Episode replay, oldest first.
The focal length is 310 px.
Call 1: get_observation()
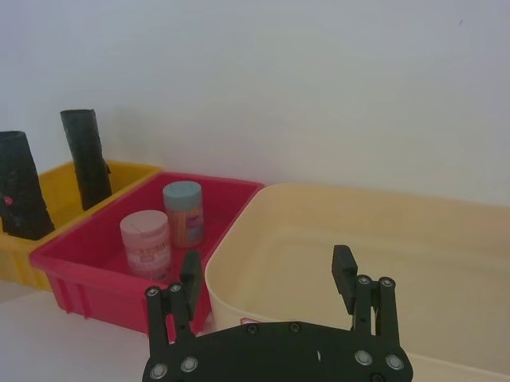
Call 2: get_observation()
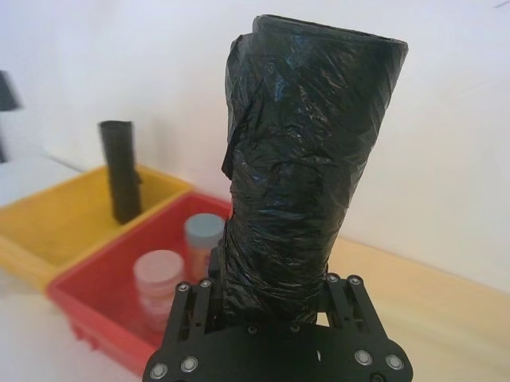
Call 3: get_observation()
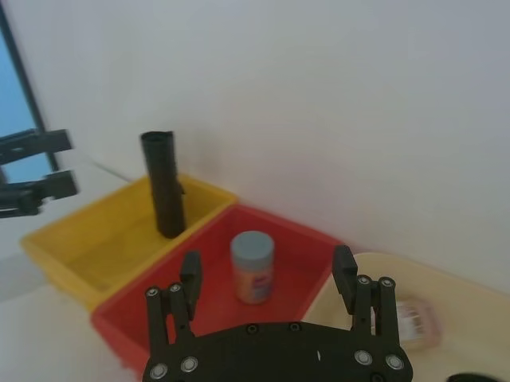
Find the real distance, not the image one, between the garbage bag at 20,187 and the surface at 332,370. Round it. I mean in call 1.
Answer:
around 37 cm
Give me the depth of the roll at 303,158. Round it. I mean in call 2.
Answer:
around 9 cm
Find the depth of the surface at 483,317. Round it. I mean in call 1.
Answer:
around 31 cm
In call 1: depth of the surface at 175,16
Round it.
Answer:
around 41 cm
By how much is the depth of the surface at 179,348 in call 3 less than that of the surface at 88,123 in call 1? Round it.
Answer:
33 cm
